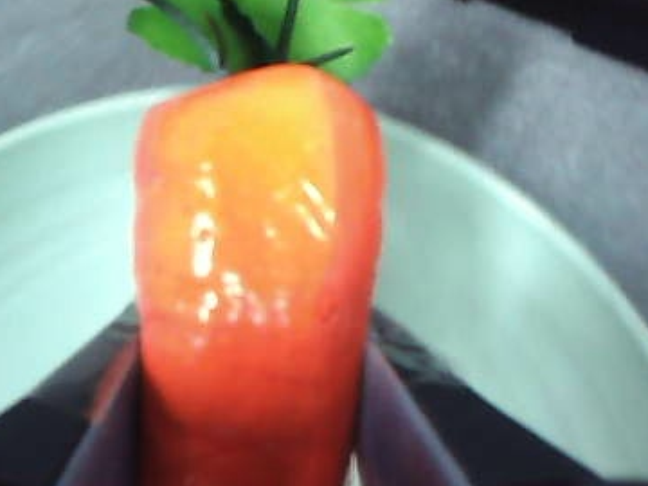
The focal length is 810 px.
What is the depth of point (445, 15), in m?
0.226
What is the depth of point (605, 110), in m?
0.207
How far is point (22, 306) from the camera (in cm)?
19.8
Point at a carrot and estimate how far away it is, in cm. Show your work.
Location: (260, 170)
Edges: (141, 333), (366, 333)
Size in pixels = 366 − 141 = 225 px
Physical size ≈ 2.9 cm
Distance from the camera = focal length × physical size / size in pixels = 810 × 2.9 / 225 = 10.4 cm
